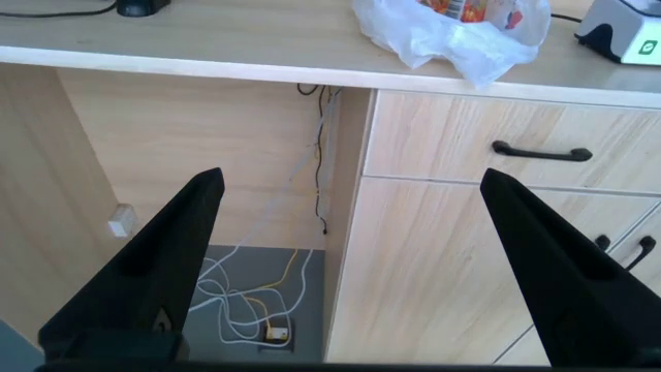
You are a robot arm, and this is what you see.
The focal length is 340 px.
Operator: depth of the surface at x=266, y=253
Robot: 1350 mm.
Operator: Distance of the surface at x=569, y=129 relative to the surface at x=295, y=181?
Robot: 818 mm.
Operator: Need the closer of the surface at x=569, y=129 and the surface at x=295, y=181 to the camera.
Robot: The surface at x=569, y=129.
Operator: Can you tell if the surface at x=401, y=58 is closer to the camera than the surface at x=106, y=225?
Robot: Yes.
Operator: What's nearer the camera in this picture, the surface at x=628, y=243 or the surface at x=270, y=240?
Robot: The surface at x=628, y=243.
